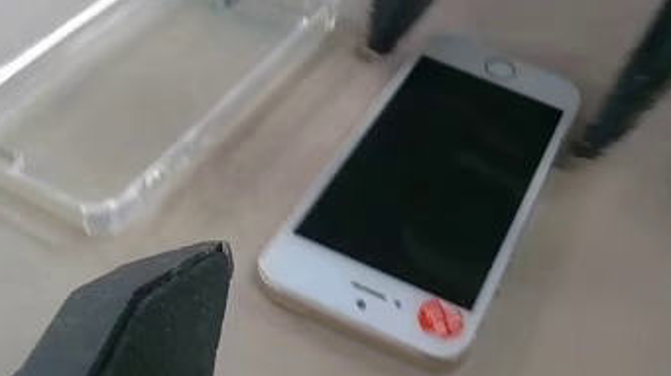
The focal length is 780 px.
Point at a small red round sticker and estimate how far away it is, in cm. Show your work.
Pixel: (439, 319)
Edge pixels: (419, 309), (461, 330)
Span in pixels = √((461 - 419)² + (330 - 309)²) = 47 px
True span ≈ 1.1 cm
Depth = focal length × true span / span in pixels = 780 × 1.1 / 47 = 18.3 cm
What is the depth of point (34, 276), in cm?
18.1
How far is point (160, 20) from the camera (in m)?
0.247
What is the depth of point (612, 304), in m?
0.203
